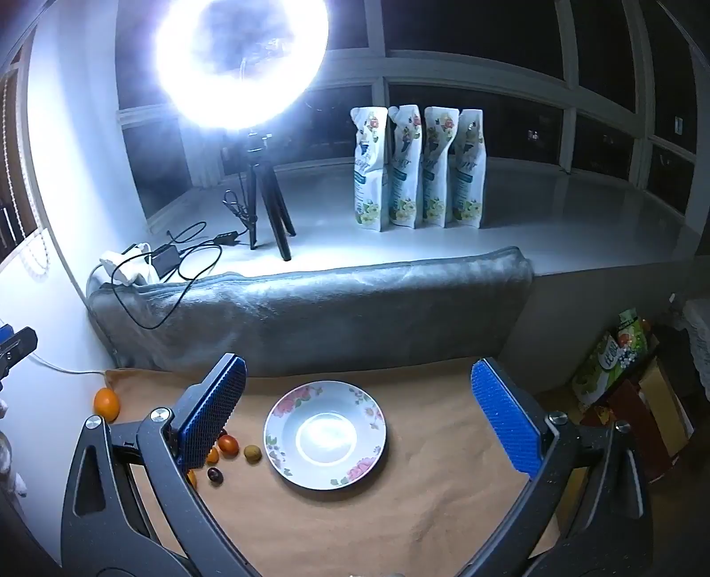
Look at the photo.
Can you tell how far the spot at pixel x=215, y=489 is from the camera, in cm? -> 28.0 centimeters
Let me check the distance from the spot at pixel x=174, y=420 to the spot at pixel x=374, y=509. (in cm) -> 33.6 centimeters
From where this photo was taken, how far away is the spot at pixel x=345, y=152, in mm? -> 968 millimeters
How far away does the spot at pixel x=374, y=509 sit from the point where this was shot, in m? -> 0.265 meters
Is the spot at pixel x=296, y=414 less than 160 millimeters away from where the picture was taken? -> no
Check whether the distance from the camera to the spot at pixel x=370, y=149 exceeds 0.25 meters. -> yes
